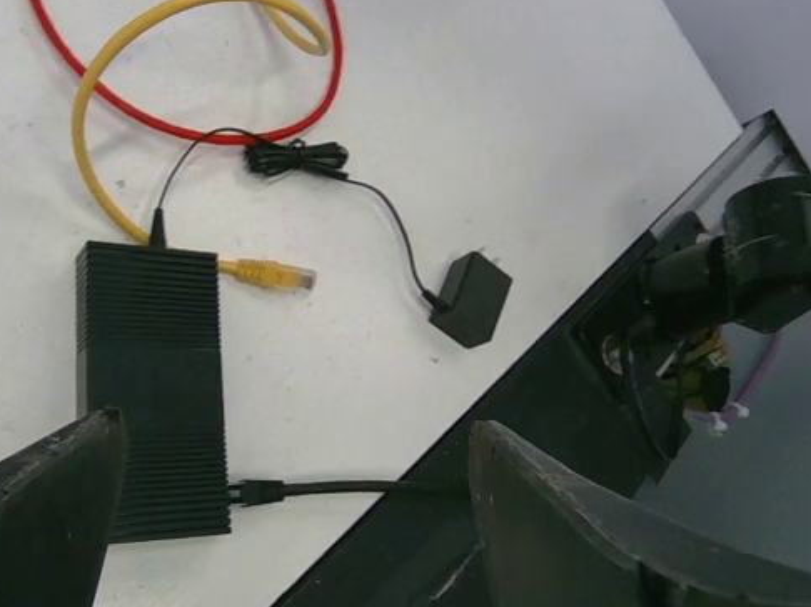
camera depth of the yellow plug located at 256,272 = 39.2 cm
the yellow plug located at 256,272 left-right relation to gripper = Left
